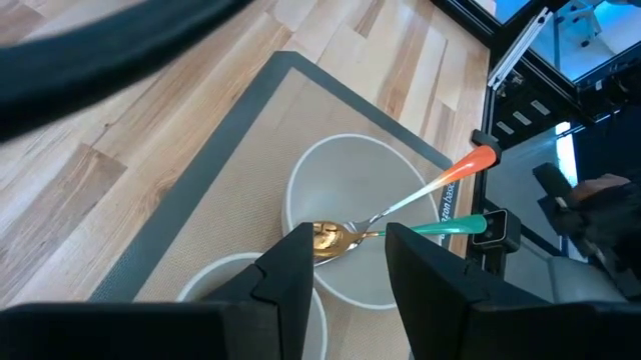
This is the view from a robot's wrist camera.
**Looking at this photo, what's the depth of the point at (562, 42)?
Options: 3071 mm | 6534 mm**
3071 mm

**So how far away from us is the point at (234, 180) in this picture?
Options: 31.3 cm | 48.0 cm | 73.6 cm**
31.3 cm

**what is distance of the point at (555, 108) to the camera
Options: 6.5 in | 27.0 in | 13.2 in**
27.0 in

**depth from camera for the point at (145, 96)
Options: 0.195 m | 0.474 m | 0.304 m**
0.304 m

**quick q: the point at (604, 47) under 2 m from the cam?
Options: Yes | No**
No

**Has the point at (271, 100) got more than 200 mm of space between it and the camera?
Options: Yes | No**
Yes

